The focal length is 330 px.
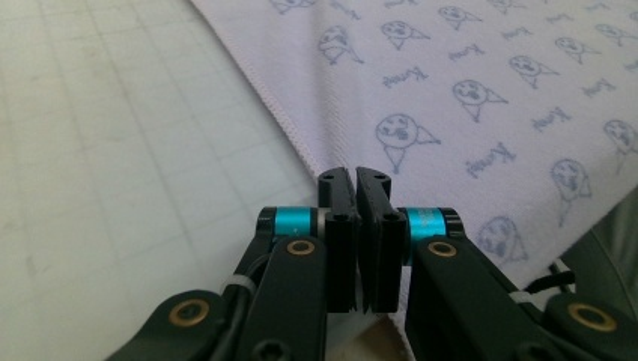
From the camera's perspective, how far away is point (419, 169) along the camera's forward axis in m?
0.125

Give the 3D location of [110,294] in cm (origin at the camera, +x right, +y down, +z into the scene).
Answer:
(-5.8, 3.2, 9.0)

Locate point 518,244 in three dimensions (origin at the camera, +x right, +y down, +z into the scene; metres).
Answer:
(0.067, 0.022, 0.110)

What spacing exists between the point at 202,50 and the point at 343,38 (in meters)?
0.075

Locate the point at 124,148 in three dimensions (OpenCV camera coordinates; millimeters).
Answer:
(-72, -12, 119)

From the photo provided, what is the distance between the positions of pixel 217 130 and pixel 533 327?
11.8 centimetres

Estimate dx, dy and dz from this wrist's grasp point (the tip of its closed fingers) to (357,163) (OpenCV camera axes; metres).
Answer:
(0.004, -0.014, 0.005)

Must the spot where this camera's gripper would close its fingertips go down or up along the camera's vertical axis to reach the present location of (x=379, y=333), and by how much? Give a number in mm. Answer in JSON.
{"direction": "down", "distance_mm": 32}

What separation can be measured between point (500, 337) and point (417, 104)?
0.420 ft

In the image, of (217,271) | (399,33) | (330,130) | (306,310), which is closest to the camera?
(306,310)

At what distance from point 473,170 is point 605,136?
96 millimetres

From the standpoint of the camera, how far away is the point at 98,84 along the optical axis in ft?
0.447

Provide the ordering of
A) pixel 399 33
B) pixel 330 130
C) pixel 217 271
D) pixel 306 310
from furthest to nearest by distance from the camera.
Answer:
1. pixel 399 33
2. pixel 330 130
3. pixel 217 271
4. pixel 306 310

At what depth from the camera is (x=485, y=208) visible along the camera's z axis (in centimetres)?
11.6

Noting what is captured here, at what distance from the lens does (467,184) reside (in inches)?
4.88

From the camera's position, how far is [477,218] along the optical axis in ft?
0.366

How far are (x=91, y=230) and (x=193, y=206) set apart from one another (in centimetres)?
3.0

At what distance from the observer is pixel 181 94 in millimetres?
140

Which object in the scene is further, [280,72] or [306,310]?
[280,72]

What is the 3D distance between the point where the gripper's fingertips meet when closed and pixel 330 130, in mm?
32

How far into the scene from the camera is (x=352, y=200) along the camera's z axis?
8.6 cm

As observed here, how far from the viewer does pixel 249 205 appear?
0.371 feet

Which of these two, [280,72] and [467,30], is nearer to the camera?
[280,72]

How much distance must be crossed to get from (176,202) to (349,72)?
4.08 inches

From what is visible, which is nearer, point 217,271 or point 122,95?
point 217,271

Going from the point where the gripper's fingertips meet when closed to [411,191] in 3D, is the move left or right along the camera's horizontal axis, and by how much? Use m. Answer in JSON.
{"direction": "right", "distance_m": 0.023}

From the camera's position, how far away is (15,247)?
0.309ft
